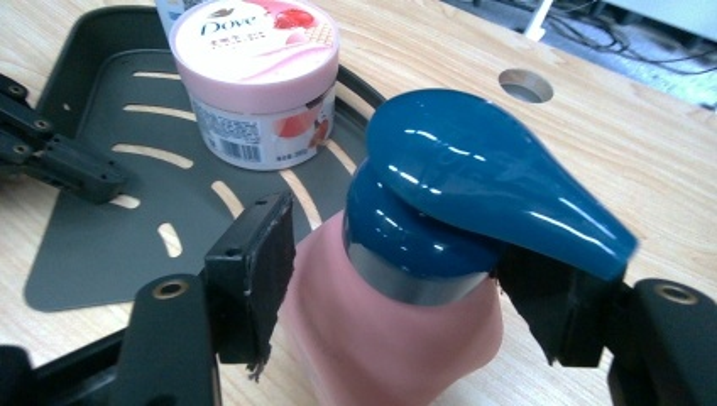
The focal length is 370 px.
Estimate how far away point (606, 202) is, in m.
0.26
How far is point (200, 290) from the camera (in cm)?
6.6
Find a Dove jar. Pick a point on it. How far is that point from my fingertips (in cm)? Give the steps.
Where the fingertips would meet: at (386, 224), depth ≈ 11.2 cm
Dove jar: at (254, 46), depth ≈ 20.5 cm
Forward = object depth - fingertip depth = 20.5 - 11.2 = 9.3 cm
Right of the fingertips ≈ -6.7 cm
Down from the fingertips ≈ -9.4 cm
Distance = √(forward² + right² + down²) = √(9.3² + (-6.7)² + (-9.4)²) = 14.8 cm
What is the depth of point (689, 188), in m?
0.27
